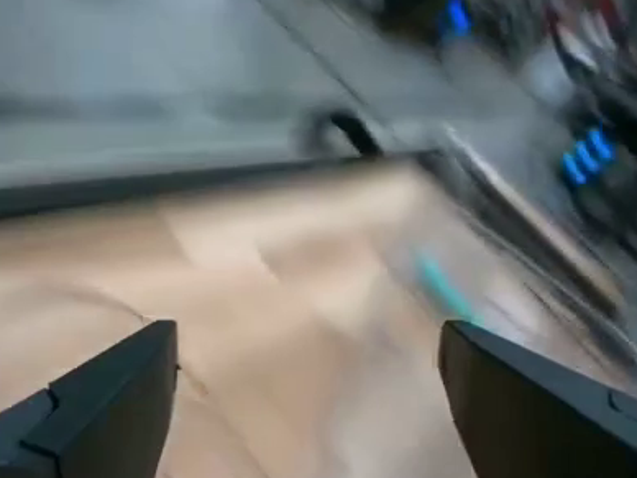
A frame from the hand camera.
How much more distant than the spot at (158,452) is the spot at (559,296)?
around 506 millimetres
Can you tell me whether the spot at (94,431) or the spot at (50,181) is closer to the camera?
the spot at (94,431)
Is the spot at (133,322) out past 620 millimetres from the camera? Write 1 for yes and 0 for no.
0
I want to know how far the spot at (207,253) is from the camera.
around 347 millimetres
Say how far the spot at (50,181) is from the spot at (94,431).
around 268 millimetres
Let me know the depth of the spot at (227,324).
around 314 millimetres
